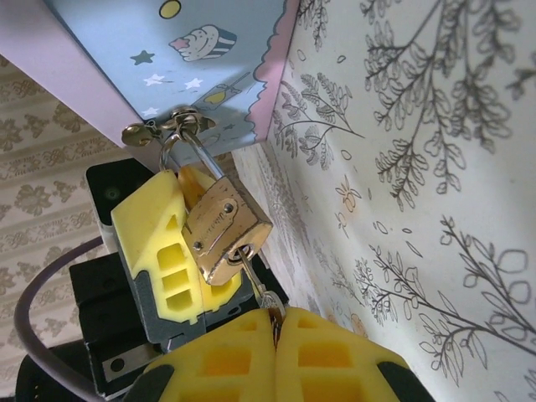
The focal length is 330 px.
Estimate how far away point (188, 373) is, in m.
0.06
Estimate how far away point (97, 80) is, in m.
0.10
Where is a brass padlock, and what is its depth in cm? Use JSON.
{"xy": [228, 222], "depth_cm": 11.3}
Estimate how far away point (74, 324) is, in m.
0.74
